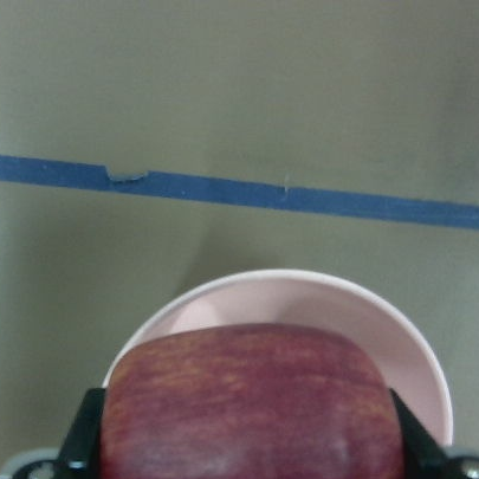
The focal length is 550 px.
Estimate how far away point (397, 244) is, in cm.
22.8
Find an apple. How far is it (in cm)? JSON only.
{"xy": [252, 454], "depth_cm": 11.2}
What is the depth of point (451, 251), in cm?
23.0
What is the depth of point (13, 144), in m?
0.21
